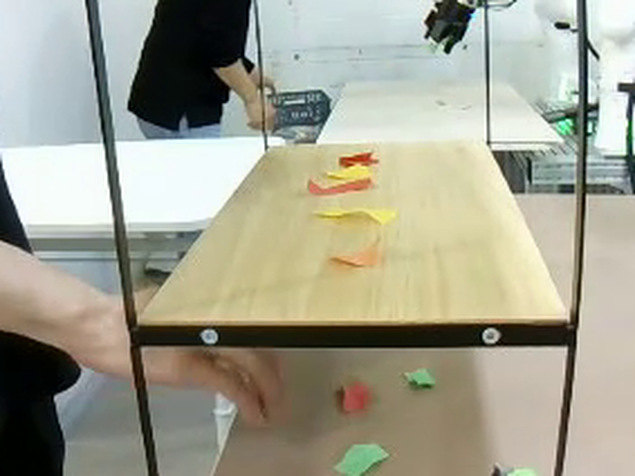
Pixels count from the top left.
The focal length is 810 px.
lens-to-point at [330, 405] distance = 60.5 centimetres.
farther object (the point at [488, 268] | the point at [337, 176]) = The point at [337, 176].
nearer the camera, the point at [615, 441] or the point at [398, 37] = The point at [615, 441].
